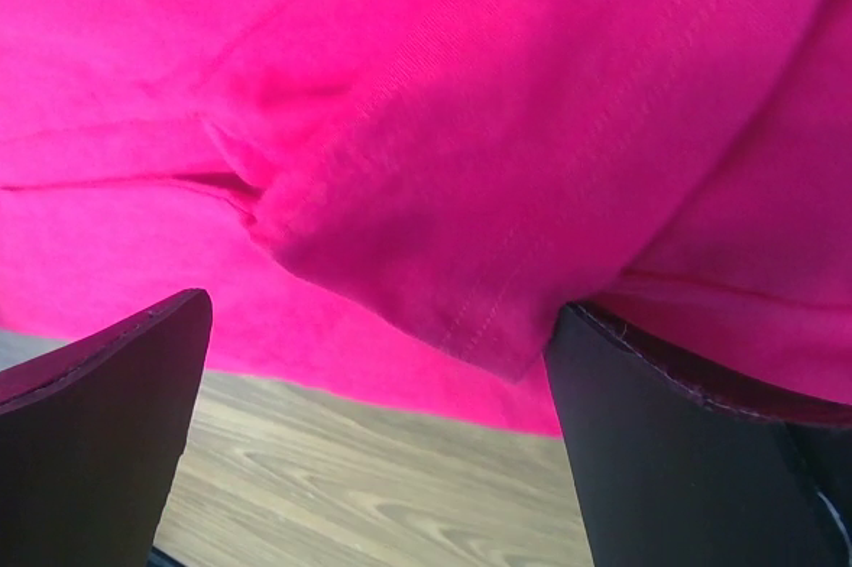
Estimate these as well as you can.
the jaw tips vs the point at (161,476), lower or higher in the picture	higher
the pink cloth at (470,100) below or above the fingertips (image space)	above
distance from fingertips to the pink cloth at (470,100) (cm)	5.6
